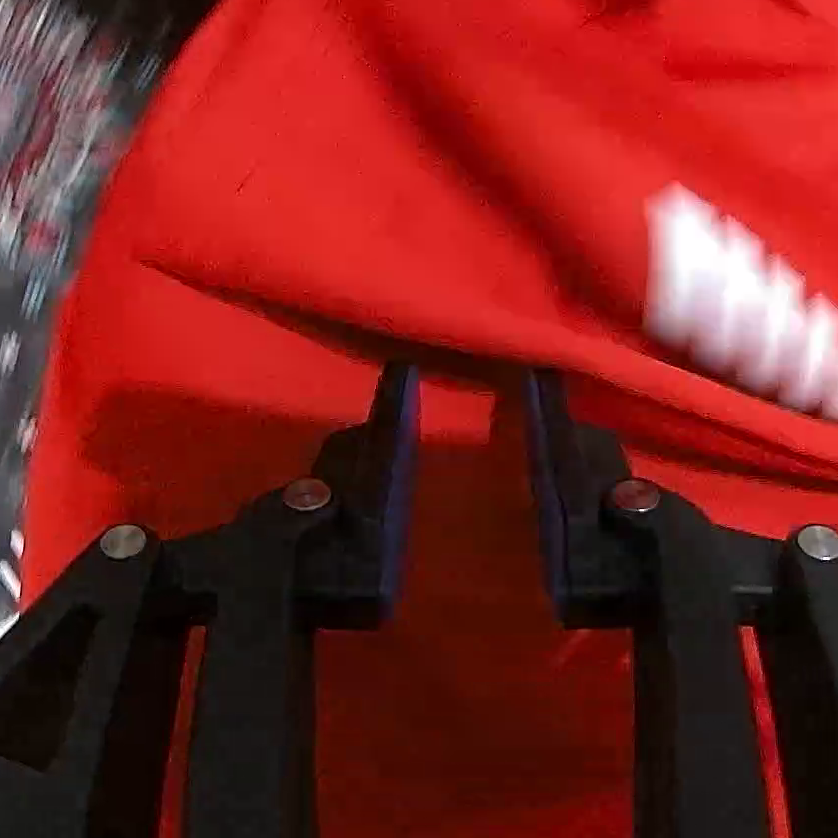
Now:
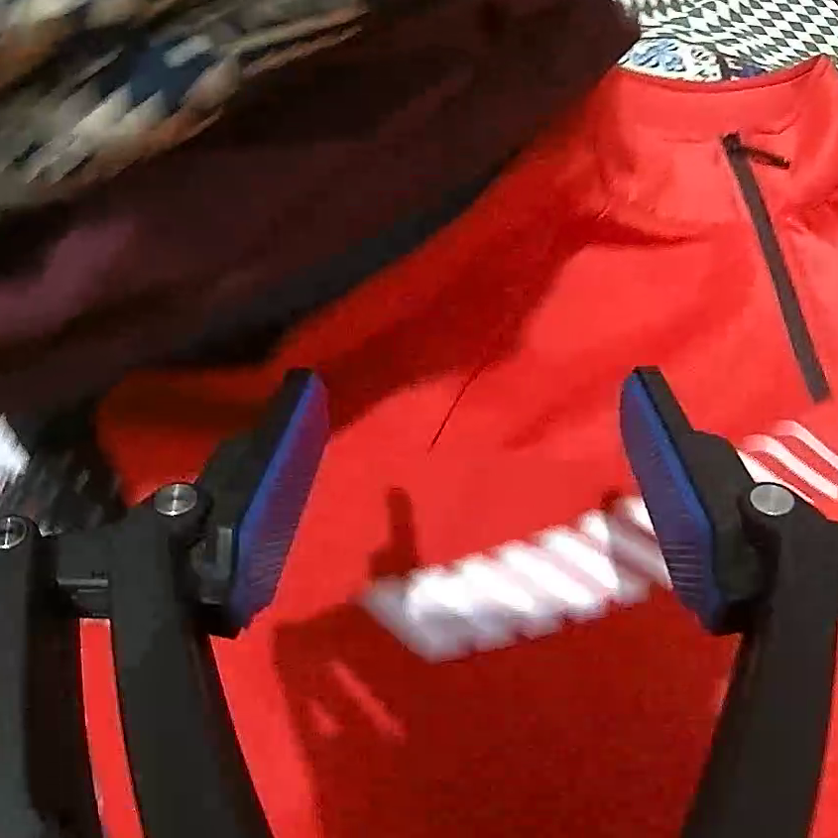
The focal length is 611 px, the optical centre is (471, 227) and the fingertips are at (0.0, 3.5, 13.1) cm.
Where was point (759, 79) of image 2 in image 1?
out of view
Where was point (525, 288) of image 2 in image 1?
out of view
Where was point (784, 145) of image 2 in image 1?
out of view
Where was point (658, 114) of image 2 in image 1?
out of view
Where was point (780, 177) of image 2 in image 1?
out of view
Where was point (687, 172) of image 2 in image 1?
out of view
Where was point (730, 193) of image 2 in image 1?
[836, 5]
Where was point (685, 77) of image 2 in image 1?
out of view
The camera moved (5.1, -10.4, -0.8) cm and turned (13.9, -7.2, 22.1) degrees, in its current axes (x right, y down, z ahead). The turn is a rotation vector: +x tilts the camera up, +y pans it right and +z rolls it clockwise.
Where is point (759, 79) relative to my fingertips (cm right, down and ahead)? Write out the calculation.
In image 1: out of view, so can't triangulate
Depth by eye ≈ 31.0 cm
Right of the camera ≈ 16.3 cm
Down from the camera ≈ -8.3 cm
Offset = (right, down, depth) - fingertips = (16.3, -8.3, 31.0) - (0.0, 3.5, 13.1) = (16.3, -11.8, 17.9) cm
Would closing now pinch that exact spot? no
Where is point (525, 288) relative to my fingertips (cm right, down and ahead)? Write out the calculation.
In image 1: out of view, so can't triangulate
Depth by eye ≈ 24.1 cm
Right of the camera = (x - centre x) · depth / focal length = (525 - 471) · 24.1 / 611 = 2.1 cm
Down from the camera = (y - centre y) · depth / focal length = (288 - 227) · 24.1 / 611 = 2.4 cm
Offset = (right, down, depth) - fingertips = (2.1, 2.4, 24.1) - (0.0, 3.5, 13.1) = (2.1, -1.1, 11.0) cm
Would closing now pinch that exact spot? no
